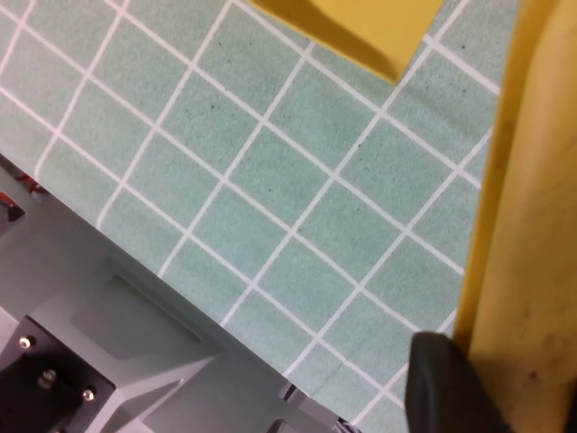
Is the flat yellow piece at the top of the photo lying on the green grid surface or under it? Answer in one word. On
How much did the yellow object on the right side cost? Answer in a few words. Can't tell from the photo
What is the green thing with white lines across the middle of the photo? A surface with a grid pattern
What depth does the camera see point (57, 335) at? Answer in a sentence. Point (57, 335) appears at a camera distance of 33.3 centimetres.
